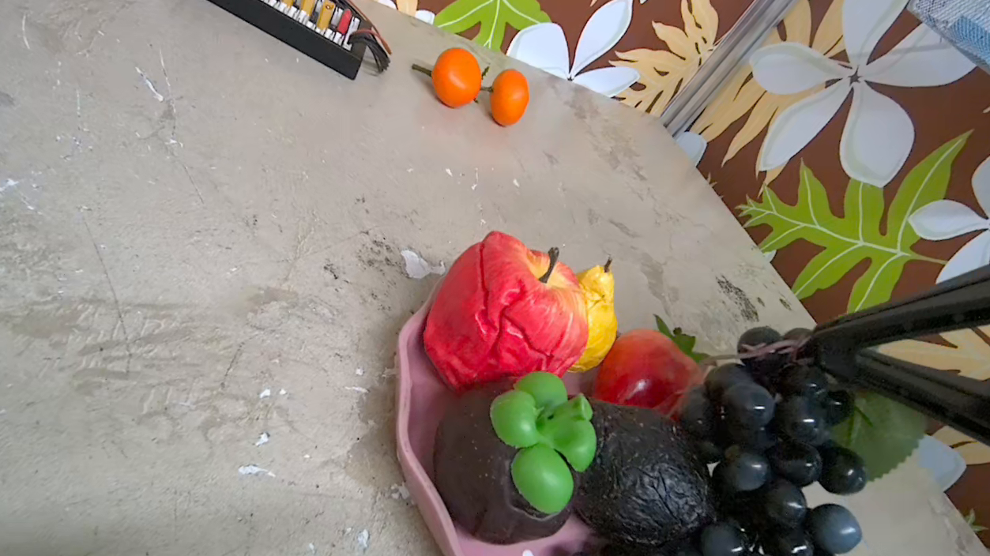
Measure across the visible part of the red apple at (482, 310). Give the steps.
True size ≈ 7.1 cm
Edges: (427, 319), (582, 295)
Size in the image = √((582 - 427)² + (319 - 295)²) = 157 px
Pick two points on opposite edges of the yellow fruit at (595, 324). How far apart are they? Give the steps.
True size ≈ 5.3 cm
Edges: (592, 368), (601, 266)
Size in the image = √((601 - 592)² + (368 - 266)²) = 102 px
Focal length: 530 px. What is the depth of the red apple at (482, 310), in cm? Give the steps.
Depth = focal length · true size / size in the image = 530 · 7.1 / 157 = 24.0 cm
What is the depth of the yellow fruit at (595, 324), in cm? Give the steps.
Depth = focal length · true size / size in the image = 530 · 5.3 / 102 = 27.5 cm
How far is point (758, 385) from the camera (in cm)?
22.0
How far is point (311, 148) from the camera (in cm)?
33.2
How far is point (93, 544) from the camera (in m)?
0.165
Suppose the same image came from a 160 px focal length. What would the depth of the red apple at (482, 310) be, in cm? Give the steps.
Depth = focal length · true size / size in the image = 160 · 7.1 / 157 = 7.2 cm
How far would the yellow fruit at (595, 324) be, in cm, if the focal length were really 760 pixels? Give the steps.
Depth = focal length · true size / size in the image = 760 · 5.3 / 102 = 39.5 cm
